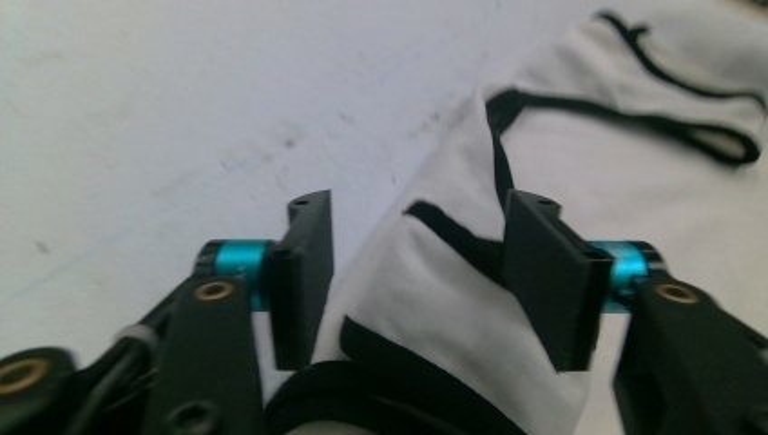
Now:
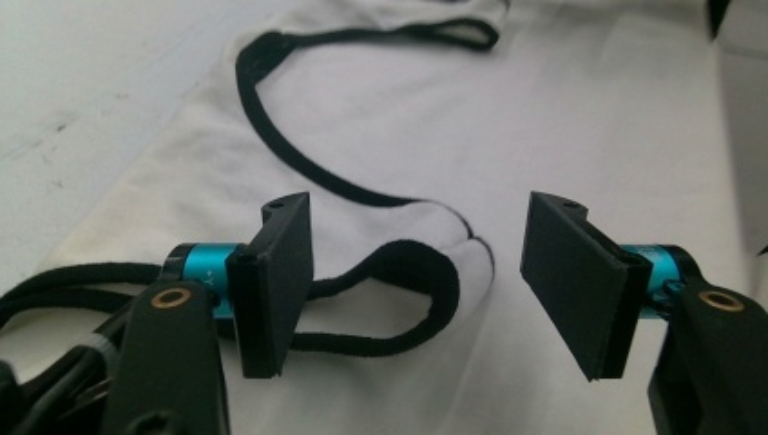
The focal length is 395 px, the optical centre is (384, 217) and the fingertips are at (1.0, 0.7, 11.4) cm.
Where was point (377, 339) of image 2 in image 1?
out of view
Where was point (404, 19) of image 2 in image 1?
[647, 104]
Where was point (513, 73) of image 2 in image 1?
[763, 201]
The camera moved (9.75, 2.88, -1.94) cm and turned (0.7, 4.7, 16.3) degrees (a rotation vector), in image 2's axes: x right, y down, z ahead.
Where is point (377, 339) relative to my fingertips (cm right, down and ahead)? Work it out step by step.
In image 1: out of view, so can't triangulate
Depth by eye: about 12.8 cm
Right of the camera = (x - centre x) * depth / focal length = (377 - 384) * 12.8 / 395 = -0.2 cm
Down from the camera = (y - centre y) * depth / focal length = (339 - 217) * 12.8 / 395 = 4.0 cm
Offset = (right, down, depth) - fingertips = (-0.2, 4.0, 12.8) - (1.0, 0.7, 11.4) = (-1.2, 3.3, 1.4) cm
Would closing now pinch that exact spot? no
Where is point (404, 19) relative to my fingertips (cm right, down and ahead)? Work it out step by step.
In image 1: (647, 104)
Lens distortion: small
Without the rotation = (647, 104) rotated by (-0.7, -4.7, -16.3) degrees = (563, 53)
Parallax in x = 563 - 404 = 159 px
Pixels from centre = 563 - 384 = 179 px
Depth = (focal length * move right - pixels from centre * move ahead) / parallax = (395 * 9.75 - 179 * (-1.94)) / 159 = (3851.25 - (-347.26)) / 159 = 4198.51 / 159 = 26.4 cm
Right of the camera: about 1.4 cm
Down from the camera: about -13.4 cm
Offset = (right, down, depth) - fingertips = (1.4, -13.4, 26.4) - (1.0, 0.7, 11.4) = (0.4, -14.1, 15.0) cm
Would closing now pinch that exact spot? no
